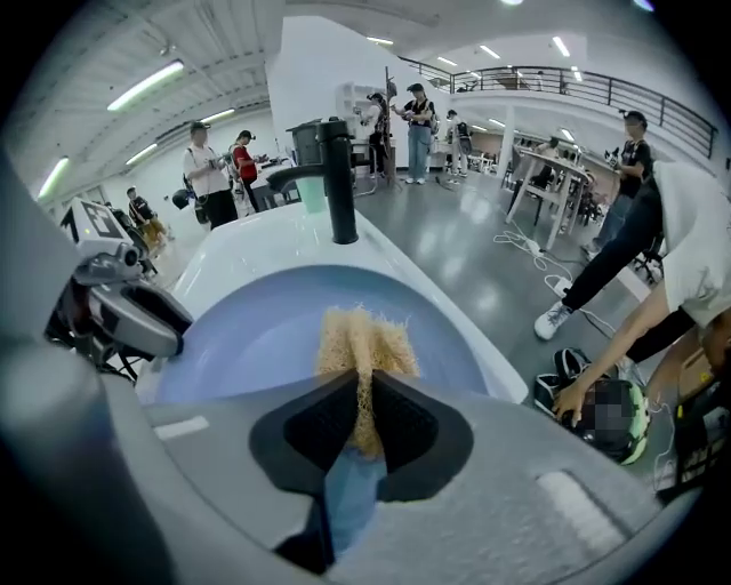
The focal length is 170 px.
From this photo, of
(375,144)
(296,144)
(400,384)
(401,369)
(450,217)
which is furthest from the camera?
(375,144)

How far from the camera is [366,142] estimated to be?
8.430ft

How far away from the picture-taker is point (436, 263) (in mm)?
1064

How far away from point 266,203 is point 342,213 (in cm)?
120.4

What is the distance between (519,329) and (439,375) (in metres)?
0.876

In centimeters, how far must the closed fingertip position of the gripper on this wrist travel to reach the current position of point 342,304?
7.4

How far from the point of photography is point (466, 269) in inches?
39.21

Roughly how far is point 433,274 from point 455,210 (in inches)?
46.81

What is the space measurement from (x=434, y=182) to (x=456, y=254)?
2.323 meters

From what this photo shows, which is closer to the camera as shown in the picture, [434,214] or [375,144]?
[434,214]

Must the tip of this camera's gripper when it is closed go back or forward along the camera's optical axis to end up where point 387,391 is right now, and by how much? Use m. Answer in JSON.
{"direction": "back", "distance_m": 0.022}

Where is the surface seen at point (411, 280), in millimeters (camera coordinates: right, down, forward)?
(52, -8, 191)

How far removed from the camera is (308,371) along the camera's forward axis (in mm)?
134

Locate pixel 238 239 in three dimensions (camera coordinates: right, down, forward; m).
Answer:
(-0.300, -0.114, 0.346)

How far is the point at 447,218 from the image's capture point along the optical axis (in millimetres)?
1539

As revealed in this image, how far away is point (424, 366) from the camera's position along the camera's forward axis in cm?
11.5

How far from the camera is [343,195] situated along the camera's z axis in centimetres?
23.2

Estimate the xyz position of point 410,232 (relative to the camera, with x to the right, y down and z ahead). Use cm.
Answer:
(37.8, -46.3, 138.2)

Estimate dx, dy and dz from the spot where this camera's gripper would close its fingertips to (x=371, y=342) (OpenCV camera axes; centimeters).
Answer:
(1.1, -1.5, 1.1)

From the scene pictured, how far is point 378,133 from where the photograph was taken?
2.417m

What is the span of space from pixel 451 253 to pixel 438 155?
3.673 m

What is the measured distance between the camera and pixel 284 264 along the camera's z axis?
0.259 m

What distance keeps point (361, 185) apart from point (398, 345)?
9.773 feet

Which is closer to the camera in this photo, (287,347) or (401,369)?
(401,369)

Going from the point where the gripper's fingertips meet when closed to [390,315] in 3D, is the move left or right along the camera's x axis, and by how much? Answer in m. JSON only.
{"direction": "right", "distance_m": 0.029}

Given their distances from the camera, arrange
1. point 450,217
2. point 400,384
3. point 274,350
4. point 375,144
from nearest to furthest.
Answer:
point 400,384 < point 274,350 < point 450,217 < point 375,144

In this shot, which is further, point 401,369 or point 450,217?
point 450,217
